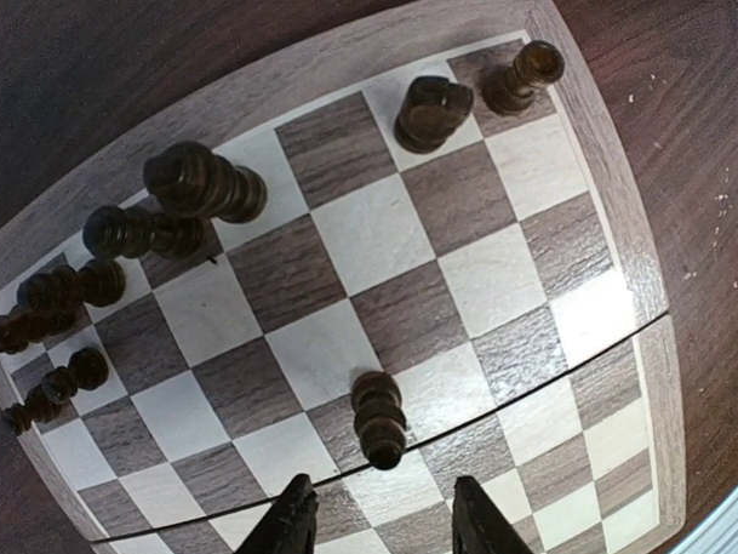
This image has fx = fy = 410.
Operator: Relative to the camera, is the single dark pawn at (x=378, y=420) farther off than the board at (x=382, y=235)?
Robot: no
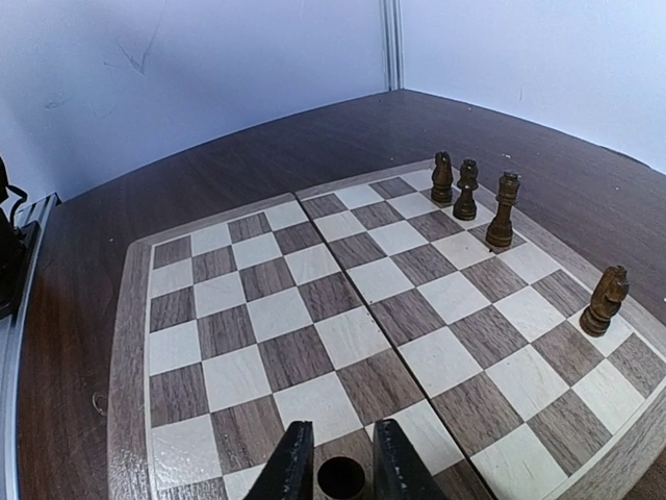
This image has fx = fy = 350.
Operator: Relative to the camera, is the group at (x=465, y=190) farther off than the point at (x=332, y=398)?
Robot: yes
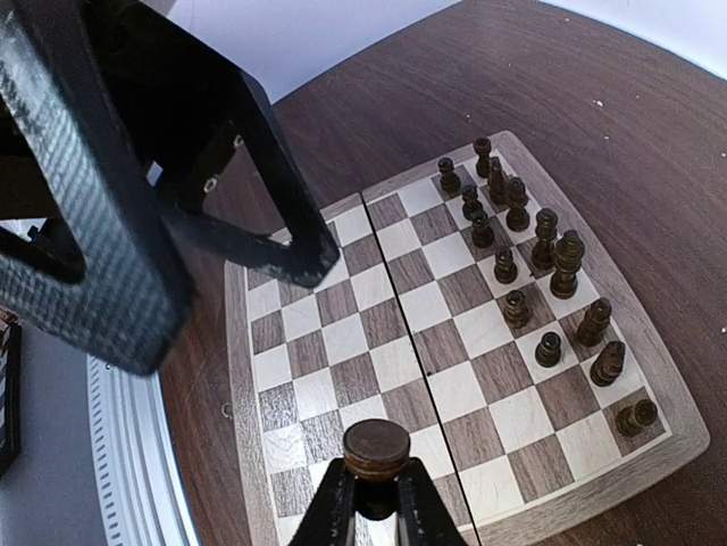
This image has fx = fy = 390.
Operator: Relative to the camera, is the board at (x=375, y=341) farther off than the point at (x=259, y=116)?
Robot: yes
